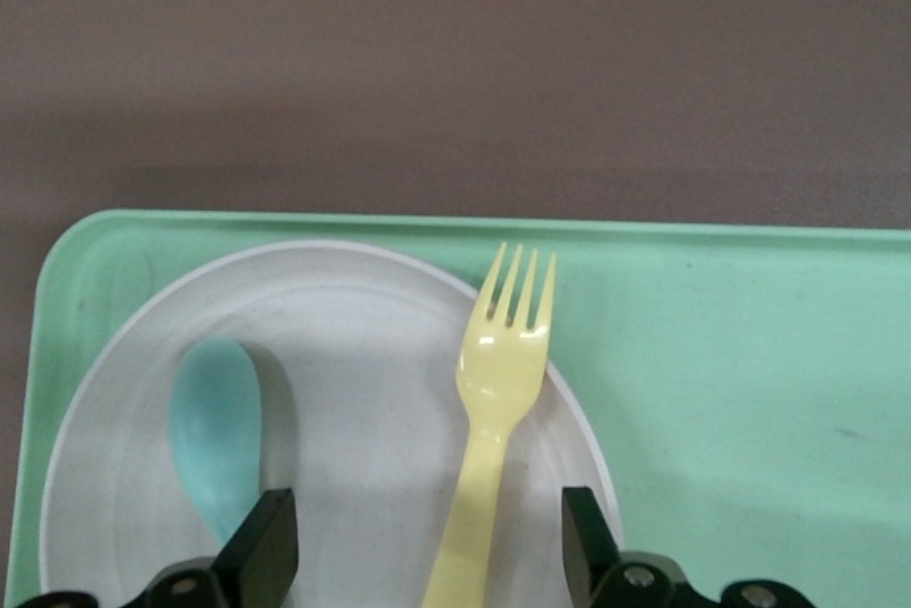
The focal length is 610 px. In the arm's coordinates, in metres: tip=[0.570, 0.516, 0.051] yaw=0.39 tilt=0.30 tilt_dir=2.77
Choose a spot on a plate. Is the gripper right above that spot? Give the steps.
Plate: pixel (356, 366)
Where the gripper would land: (451, 489)
Error right in the picture ~ -0.036 m
Error up in the picture ~ 0.038 m
Picture right, in the arm's axes = (cos(yaw), sin(yaw)) = (cos(0.39), sin(0.39)) = (0.925, 0.380)
Picture up, in the arm's axes = (-sin(yaw), cos(yaw)) = (-0.380, 0.925)
Move = error right * picture right + error up * picture up = -0.036 * (0.925, 0.380) + 0.038 * (-0.380, 0.925) = (-0.048, 0.021) m
Goal = tip + move = (0.570, 0.516) + (-0.048, 0.021) = (0.522, 0.537) m
Length of the move = sqrt((-0.048)**2 + 0.021**2) = 0.052 m
Lined up (within 0.02 m)? 0.052 >= 0.02, so no
